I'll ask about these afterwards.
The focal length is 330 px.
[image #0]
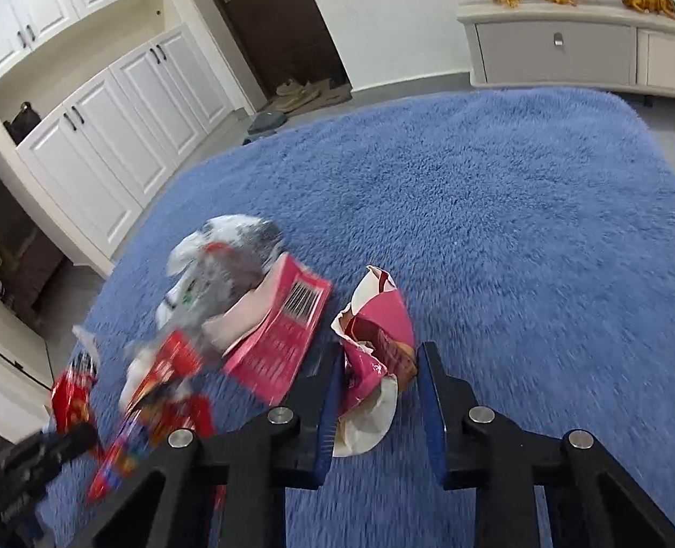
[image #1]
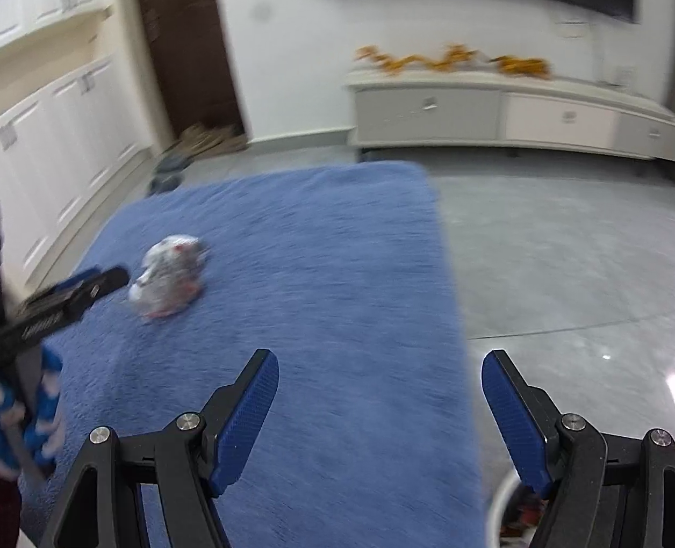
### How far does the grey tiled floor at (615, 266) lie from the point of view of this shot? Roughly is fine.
~82 centimetres

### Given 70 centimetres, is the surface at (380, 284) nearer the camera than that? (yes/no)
Yes

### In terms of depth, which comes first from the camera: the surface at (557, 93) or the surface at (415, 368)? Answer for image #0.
The surface at (415, 368)

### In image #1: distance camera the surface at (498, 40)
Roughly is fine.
~111 centimetres

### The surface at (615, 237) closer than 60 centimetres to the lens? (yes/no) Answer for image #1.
No

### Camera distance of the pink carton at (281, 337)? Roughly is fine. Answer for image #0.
~16 centimetres

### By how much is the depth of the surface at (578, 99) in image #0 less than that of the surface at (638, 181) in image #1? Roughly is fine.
93 centimetres

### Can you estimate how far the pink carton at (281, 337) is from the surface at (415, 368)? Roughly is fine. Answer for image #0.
~7 centimetres

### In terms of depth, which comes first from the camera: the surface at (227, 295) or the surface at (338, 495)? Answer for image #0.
The surface at (338, 495)

